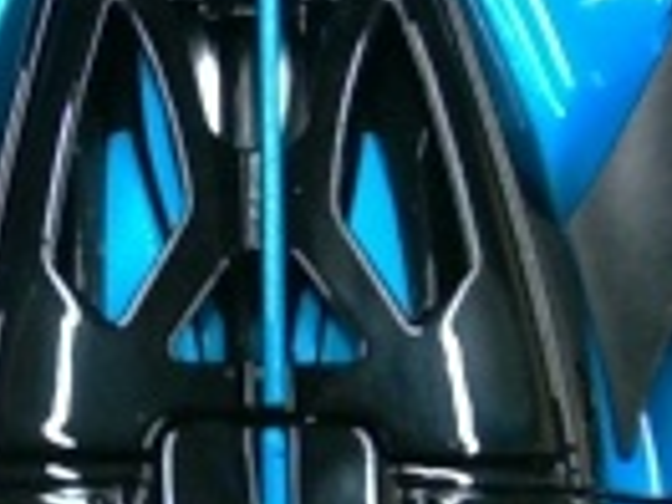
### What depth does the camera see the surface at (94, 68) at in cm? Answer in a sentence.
It's about 6.3 centimetres away.

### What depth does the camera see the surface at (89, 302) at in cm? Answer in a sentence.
It's about 5.9 centimetres away.

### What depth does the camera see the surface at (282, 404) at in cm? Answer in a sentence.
It's about 5.9 centimetres away.

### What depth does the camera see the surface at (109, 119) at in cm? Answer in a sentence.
It's about 6.2 centimetres away.

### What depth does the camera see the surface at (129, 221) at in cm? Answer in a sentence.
It's about 6.1 centimetres away.

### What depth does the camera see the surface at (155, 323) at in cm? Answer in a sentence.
It's about 5.9 centimetres away.

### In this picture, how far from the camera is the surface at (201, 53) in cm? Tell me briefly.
Looks like 6.4 centimetres.

